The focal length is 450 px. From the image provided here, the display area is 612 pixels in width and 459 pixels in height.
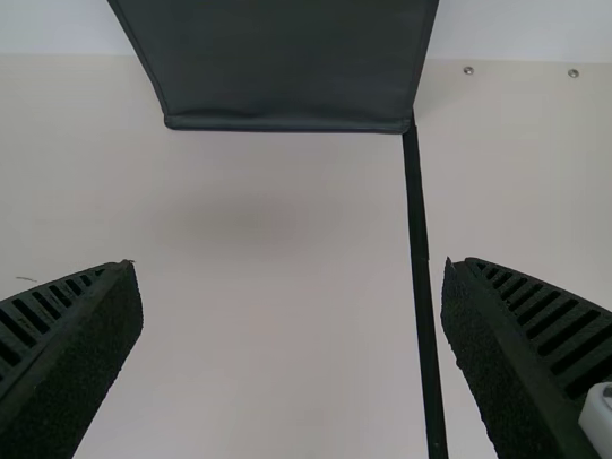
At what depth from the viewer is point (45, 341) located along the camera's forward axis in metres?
0.081

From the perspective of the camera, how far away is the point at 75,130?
0.548 meters

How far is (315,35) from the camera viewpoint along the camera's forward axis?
1.404ft

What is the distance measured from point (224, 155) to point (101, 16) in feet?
0.773

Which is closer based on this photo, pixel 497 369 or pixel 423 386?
pixel 497 369

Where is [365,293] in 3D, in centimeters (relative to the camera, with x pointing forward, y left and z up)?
(44.6, -6.1, -6.5)

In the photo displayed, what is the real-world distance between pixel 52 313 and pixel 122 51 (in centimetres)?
60.0

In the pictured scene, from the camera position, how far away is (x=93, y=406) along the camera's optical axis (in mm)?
90

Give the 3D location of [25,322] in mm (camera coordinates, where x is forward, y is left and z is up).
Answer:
(86, 54, -18)

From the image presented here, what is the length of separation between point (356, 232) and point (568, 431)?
1.369 ft

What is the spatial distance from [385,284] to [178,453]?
0.247 meters

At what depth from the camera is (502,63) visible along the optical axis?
0.584m

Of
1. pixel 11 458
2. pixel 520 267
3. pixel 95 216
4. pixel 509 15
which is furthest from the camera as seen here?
pixel 509 15

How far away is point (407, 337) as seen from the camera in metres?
0.424

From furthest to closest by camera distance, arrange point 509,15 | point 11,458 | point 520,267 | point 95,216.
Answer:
point 509,15, point 95,216, point 520,267, point 11,458

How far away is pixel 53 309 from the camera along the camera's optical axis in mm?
92

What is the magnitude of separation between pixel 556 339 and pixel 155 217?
1.521ft

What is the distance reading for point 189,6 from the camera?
402 millimetres

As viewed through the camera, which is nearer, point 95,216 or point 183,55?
point 183,55

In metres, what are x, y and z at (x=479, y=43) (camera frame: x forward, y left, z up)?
(0.567, -0.222, 0.239)

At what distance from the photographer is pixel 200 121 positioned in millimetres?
536

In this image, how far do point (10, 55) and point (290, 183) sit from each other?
1.402 ft

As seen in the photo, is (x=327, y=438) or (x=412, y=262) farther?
(x=412, y=262)
